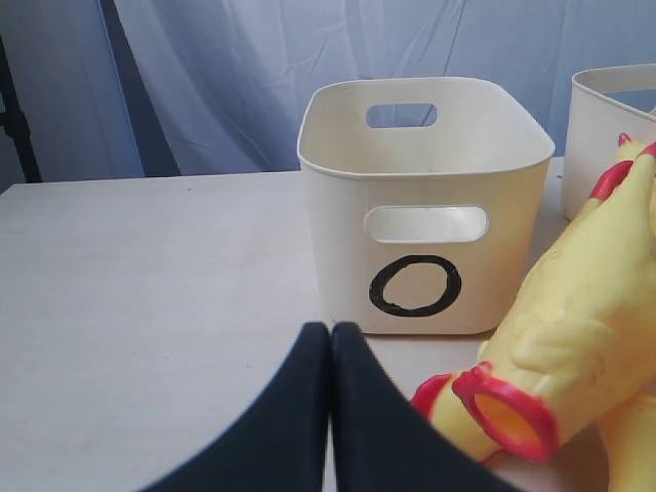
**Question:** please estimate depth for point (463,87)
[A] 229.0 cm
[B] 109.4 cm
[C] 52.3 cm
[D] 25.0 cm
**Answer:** [C] 52.3 cm

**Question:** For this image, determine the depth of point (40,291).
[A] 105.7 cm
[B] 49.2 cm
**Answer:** [B] 49.2 cm

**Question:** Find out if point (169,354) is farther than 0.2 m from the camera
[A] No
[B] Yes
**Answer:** [B] Yes

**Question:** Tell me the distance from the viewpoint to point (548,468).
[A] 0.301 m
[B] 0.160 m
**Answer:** [A] 0.301 m

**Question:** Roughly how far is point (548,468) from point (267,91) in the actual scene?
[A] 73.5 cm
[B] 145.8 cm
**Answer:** [A] 73.5 cm

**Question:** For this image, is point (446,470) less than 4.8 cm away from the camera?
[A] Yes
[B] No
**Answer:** [B] No

